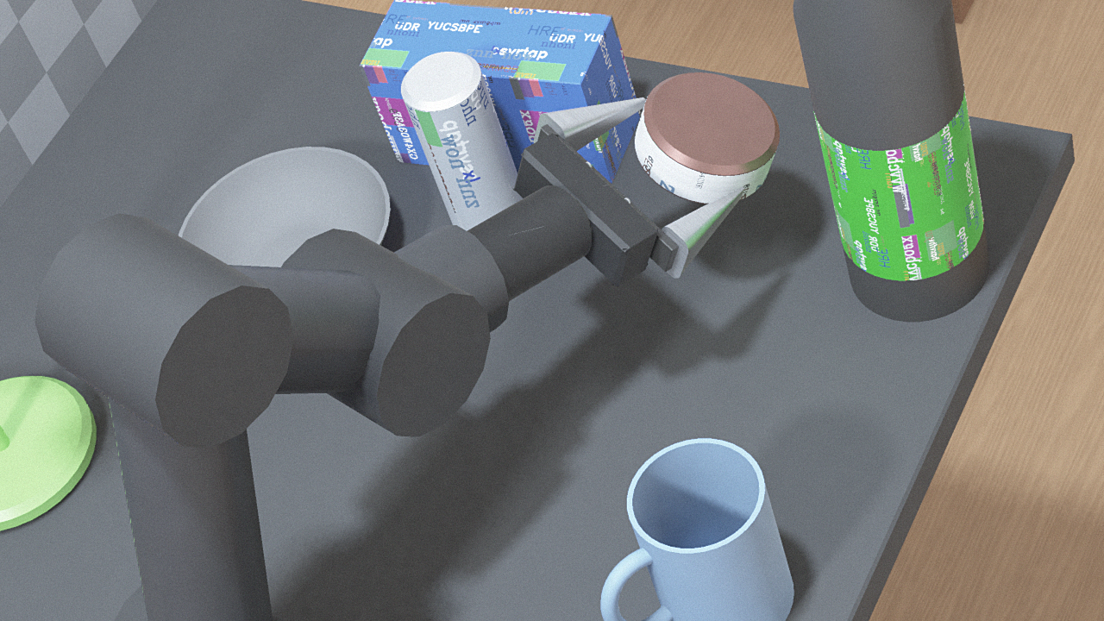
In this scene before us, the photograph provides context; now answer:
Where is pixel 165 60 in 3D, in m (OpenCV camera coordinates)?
(-0.293, -0.189, 1.810)

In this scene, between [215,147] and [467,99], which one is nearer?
[467,99]

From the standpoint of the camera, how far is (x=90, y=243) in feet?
3.82

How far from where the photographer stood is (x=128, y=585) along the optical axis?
58.66 inches

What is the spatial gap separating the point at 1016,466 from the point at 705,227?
1.17 m

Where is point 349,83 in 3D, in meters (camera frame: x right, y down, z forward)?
(-0.148, -0.166, 1.744)

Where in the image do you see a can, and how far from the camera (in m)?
(461, 136), 1.530 m

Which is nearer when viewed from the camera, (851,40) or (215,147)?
(851,40)

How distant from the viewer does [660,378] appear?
58.96 inches

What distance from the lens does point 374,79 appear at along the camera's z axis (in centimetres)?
161.4

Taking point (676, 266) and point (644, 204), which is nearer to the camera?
point (676, 266)

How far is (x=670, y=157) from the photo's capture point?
56.27 inches

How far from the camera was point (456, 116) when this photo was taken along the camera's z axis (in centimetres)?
151.6

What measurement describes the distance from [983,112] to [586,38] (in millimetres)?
1339

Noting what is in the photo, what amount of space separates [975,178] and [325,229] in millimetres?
464

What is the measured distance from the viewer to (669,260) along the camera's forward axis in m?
1.39

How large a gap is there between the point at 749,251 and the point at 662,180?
4.98 inches

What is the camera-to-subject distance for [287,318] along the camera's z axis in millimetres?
1168
